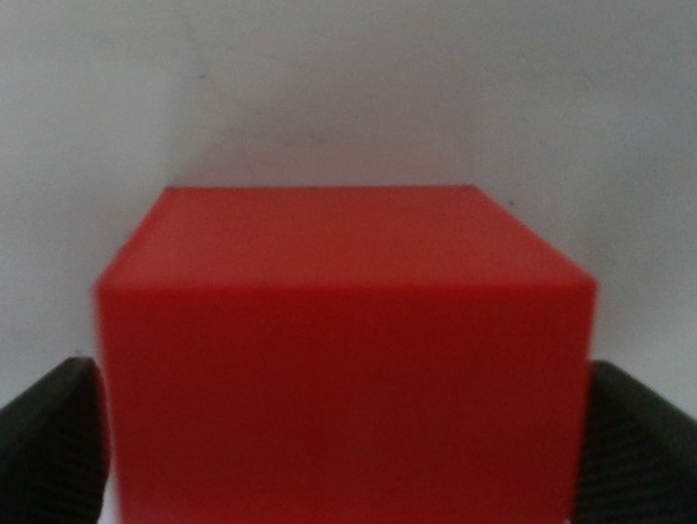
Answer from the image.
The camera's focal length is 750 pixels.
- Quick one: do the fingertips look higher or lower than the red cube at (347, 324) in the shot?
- lower
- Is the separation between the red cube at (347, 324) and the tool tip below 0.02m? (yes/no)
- no
